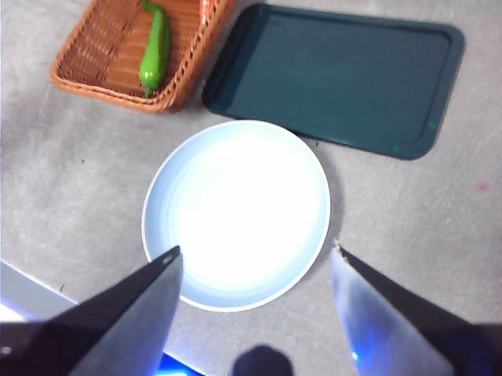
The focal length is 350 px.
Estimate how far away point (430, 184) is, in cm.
33.5
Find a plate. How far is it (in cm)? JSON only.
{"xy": [239, 196], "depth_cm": 38.5}
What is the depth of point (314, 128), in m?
0.381
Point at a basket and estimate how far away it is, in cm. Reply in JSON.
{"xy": [100, 56], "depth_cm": 48.3}
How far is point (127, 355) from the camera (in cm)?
8.5
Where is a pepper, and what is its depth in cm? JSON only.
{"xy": [158, 51], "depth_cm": 44.0}
